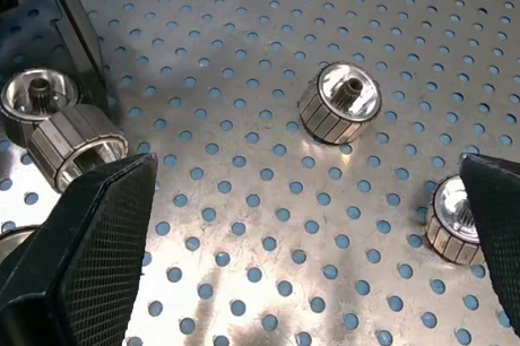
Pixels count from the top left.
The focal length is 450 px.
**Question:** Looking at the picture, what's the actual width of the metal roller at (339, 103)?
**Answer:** approximately 4.1 centimeters

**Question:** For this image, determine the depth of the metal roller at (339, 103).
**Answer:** approximately 21.2 centimeters

